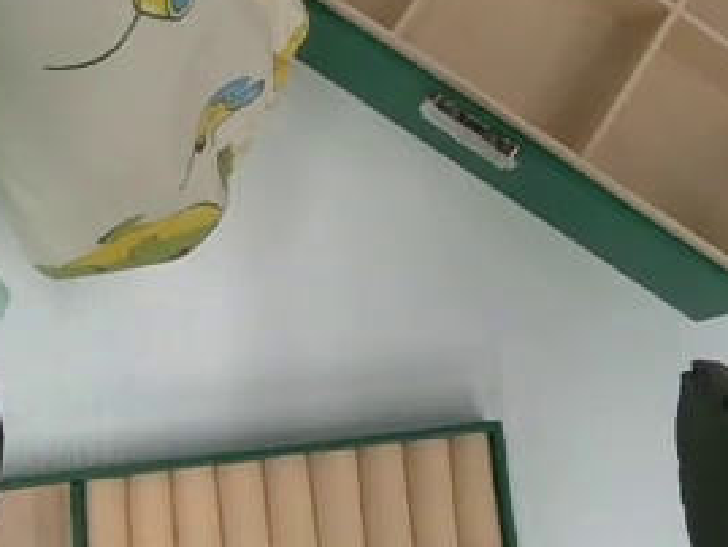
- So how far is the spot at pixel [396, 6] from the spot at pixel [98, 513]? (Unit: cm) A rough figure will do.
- 22 centimetres
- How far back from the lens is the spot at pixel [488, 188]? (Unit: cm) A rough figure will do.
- 45 centimetres
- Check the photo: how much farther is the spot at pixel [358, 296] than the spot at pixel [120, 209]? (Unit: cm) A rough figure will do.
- 19 centimetres
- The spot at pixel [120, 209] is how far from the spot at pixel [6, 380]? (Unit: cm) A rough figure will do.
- 19 centimetres
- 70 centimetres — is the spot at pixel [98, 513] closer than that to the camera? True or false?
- true
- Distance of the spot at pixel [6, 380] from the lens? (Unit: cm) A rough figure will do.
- 42 centimetres
